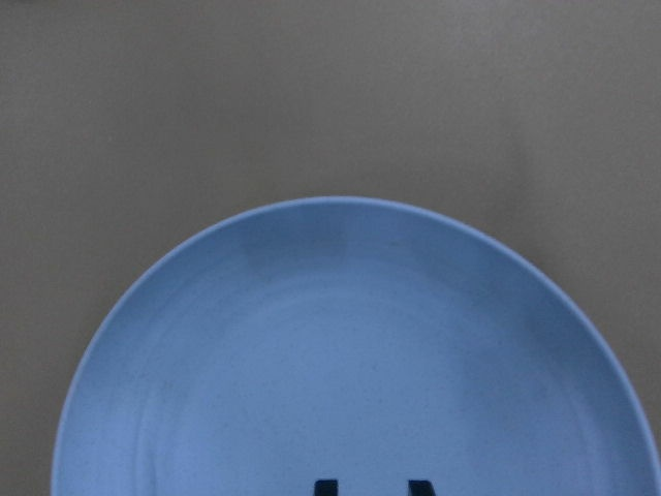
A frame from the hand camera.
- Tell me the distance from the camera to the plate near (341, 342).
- 7.9 inches
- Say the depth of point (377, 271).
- 7.8 inches
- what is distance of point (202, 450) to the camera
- 8.1 inches
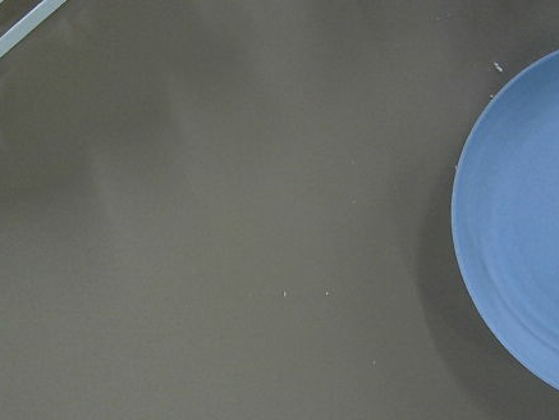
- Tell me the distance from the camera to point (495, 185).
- 14.6 inches
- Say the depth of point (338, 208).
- 15.1 inches
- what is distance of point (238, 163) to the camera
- 15.5 inches
